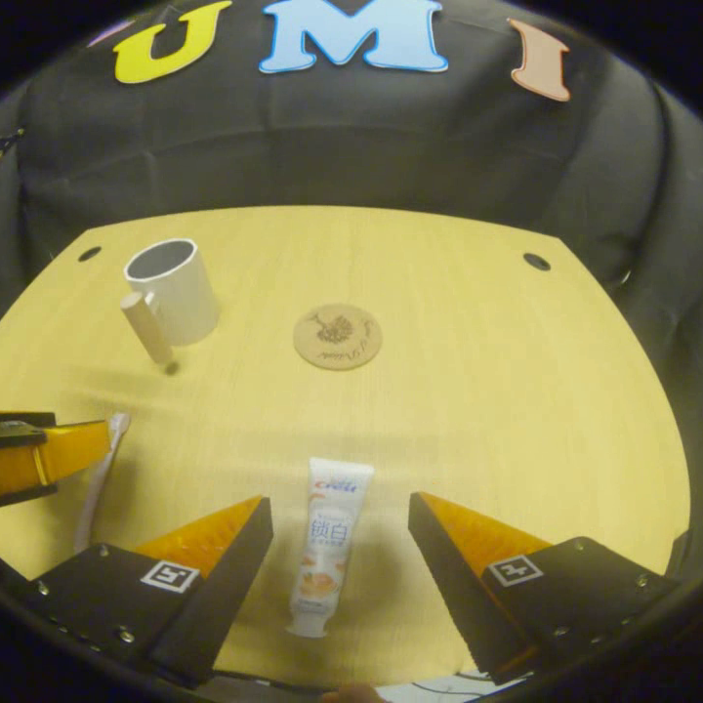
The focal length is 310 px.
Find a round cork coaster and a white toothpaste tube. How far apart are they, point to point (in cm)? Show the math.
Round cork coaster: pixel (336, 330), depth ≈ 31.9 cm
White toothpaste tube: pixel (341, 479), depth ≈ 19.5 cm
Offset in the image plane ≈ 12.5 cm
Depth offset = 31.9 - 19.5 = 12.4 cm
Total distance = sqrt(offset in the image plane^2 + depth offset^2) = sqrt(12.5^2 + 12.4^2) = 17.6 cm
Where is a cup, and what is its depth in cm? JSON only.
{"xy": [171, 304], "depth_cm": 25.0}
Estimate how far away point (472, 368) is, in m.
0.298
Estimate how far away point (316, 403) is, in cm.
26.7
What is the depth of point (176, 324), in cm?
27.2
